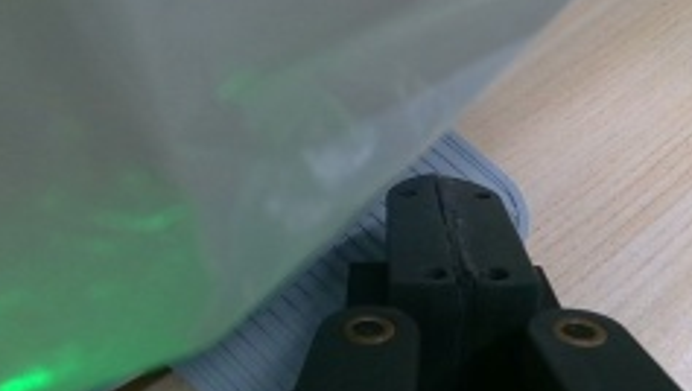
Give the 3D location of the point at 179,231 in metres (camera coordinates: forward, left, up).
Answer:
(0.123, 0.031, -0.007)

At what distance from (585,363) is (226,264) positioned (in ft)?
0.227

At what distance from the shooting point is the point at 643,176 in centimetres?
14.3

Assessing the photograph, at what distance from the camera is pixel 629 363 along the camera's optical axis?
0.205 feet

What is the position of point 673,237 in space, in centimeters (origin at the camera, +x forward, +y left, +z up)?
(13.4, -7.1, -0.9)

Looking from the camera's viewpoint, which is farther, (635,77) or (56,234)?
(635,77)

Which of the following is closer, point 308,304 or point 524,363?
point 524,363

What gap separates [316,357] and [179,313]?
0.047 metres

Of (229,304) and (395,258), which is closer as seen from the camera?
(395,258)

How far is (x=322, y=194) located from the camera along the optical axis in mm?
124

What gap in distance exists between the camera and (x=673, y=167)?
144mm

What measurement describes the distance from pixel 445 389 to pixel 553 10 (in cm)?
13.0

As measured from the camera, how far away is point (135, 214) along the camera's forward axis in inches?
5.01

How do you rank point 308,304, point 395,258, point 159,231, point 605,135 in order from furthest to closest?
1. point 605,135
2. point 159,231
3. point 308,304
4. point 395,258

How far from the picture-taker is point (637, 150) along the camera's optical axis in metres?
0.147

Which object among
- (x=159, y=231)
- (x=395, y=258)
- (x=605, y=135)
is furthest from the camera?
(x=605, y=135)

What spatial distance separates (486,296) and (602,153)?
0.087 m

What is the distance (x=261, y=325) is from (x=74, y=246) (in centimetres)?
4.4

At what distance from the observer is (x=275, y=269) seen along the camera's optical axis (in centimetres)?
11.1

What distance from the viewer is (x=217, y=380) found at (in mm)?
98

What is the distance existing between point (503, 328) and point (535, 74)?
3.97 inches

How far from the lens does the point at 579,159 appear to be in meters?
0.145

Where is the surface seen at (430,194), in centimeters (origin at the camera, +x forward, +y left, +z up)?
(10.1, -1.4, 0.0)
